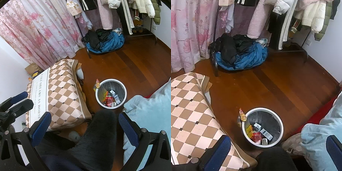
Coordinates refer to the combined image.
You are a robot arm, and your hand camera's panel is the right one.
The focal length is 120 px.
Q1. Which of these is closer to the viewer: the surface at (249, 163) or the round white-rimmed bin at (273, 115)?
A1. the surface at (249, 163)

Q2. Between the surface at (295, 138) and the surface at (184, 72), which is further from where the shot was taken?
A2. the surface at (184, 72)

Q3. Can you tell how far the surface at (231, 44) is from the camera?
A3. 1.119 metres

